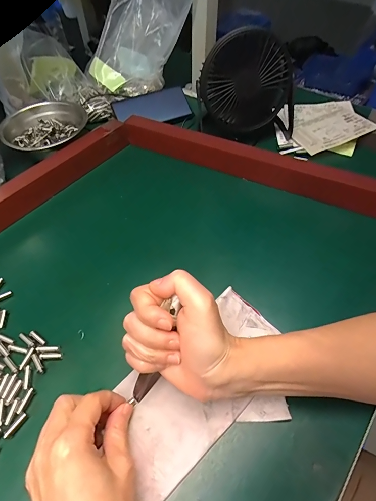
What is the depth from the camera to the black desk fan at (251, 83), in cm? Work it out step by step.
Opposite edges: (246, 26), (246, 133)
Actual size across the view ≈ 15.8 cm
Size in the image = 133 - 26 = 107 px
Focal length ≈ 300 px
Depth = focal length · actual size / size in the image = 300 · 15.8 / 107 = 44.3 cm
